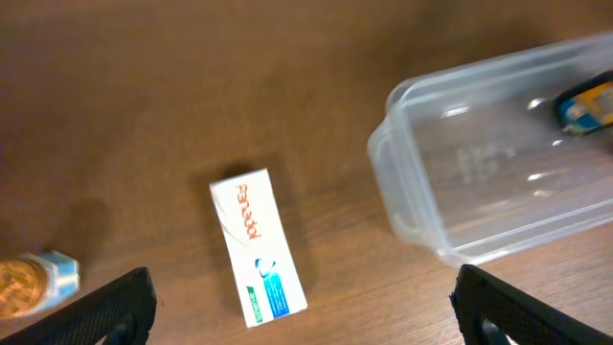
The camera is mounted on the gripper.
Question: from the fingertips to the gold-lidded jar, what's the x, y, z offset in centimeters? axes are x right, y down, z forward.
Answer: (-19.5, 3.9, 11.8)

